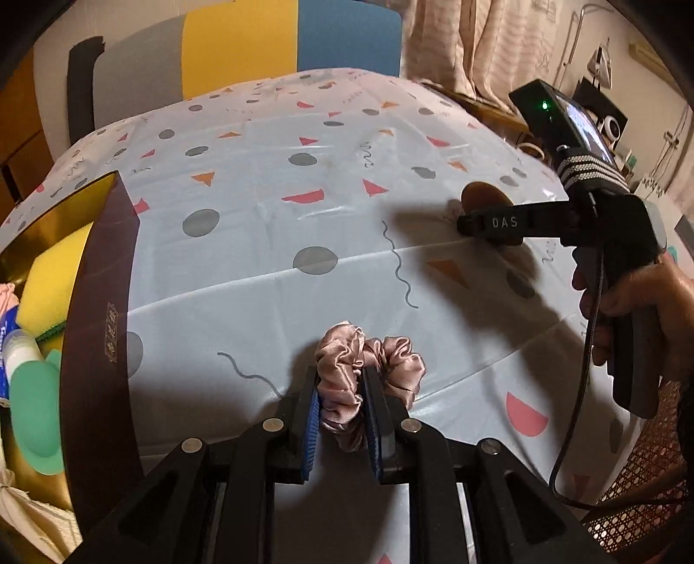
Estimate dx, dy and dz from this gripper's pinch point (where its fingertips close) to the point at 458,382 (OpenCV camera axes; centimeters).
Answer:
(6.5, 0.9, 0.2)

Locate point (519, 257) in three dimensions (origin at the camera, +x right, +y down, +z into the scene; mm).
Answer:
(167, -43, 207)

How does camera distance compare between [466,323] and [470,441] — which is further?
[466,323]

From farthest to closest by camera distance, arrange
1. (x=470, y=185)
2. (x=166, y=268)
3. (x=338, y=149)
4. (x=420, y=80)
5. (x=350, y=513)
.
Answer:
(x=420, y=80) → (x=338, y=149) → (x=470, y=185) → (x=166, y=268) → (x=350, y=513)

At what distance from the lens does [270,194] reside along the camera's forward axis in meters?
0.210

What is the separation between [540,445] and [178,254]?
267 mm

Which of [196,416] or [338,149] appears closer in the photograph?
[196,416]

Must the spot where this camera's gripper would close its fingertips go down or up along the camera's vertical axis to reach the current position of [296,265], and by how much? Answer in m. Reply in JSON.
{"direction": "up", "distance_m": 0.058}

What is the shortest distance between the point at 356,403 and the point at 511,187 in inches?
13.76

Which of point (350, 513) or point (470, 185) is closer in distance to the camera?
point (350, 513)

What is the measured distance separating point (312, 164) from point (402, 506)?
0.288 metres

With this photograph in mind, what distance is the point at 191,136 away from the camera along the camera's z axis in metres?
0.299

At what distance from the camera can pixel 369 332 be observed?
0.477ft

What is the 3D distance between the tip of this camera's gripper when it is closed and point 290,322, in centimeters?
3.8

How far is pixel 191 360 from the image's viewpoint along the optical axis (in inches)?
4.76

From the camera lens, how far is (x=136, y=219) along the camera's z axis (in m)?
0.170

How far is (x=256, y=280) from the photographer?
0.511 feet

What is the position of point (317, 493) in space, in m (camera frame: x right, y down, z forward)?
(-0.010, 0.082, 0.093)

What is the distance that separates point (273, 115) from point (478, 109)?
72.6cm

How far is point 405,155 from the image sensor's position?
289 millimetres

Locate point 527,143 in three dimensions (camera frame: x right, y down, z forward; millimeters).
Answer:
(748, -638, 728)

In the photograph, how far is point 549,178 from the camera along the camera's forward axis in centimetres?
37.1

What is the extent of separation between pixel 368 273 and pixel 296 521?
0.146m

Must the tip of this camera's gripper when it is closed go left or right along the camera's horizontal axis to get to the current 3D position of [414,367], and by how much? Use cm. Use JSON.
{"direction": "right", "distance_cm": 3.1}

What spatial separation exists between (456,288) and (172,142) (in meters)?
0.425

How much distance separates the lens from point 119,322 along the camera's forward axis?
115mm

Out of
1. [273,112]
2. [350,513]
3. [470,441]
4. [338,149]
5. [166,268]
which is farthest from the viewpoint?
[273,112]
